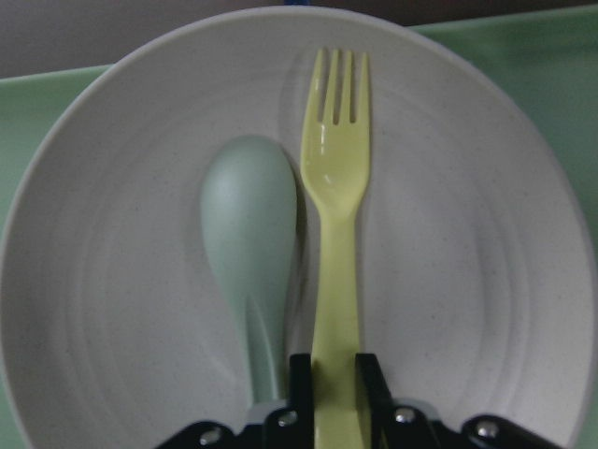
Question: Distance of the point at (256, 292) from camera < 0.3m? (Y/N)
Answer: Y

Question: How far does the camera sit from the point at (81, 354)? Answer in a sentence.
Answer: In this image, the depth of the point at (81, 354) is roughly 0.169m.

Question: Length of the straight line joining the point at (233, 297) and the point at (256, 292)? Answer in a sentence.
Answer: distance from the point at (233, 297) to the point at (256, 292) is roughly 0.009m

